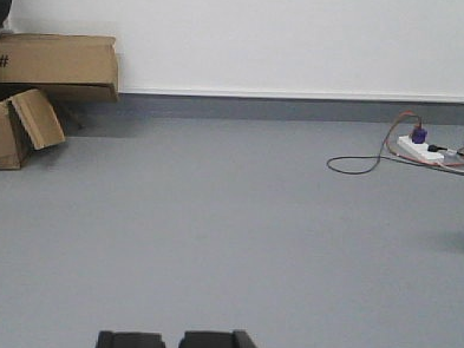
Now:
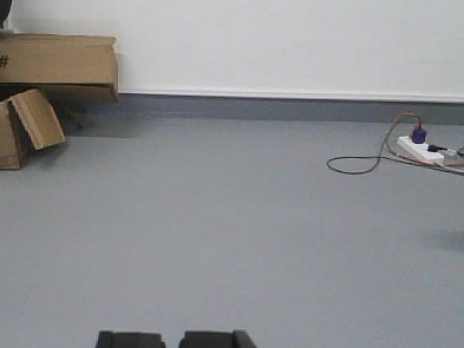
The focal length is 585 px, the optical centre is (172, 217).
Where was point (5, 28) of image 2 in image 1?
[5, 28]
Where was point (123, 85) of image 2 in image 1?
[123, 85]
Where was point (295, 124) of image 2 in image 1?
[295, 124]
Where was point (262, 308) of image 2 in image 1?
[262, 308]
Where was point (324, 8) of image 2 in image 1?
[324, 8]
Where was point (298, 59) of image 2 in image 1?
[298, 59]
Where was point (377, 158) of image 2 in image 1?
[376, 158]
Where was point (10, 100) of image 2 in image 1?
[9, 100]
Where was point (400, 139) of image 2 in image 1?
[400, 139]
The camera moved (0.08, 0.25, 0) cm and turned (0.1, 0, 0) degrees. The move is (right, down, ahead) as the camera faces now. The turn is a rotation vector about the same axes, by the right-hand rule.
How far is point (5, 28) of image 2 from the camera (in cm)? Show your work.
Match in image 1: (5, 28)
Lens distortion: small
Corrected for the turn = (5, 28) rotated by (-0.1, 0, 0) degrees = (5, 29)
Parallax in y = 29 - 28 = 1 px, too small to triangulate
Depth by eye ≈ 245.5 cm
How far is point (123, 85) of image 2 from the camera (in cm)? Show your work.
Match in image 1: (123, 85)
Lens distortion: small
Corrected for the turn = (123, 85) rotated by (-0.1, 0, 0) degrees = (123, 86)
Parallax in y = 86 - 85 = 1 px, too small to triangulate
Depth by eye ≈ 257.7 cm
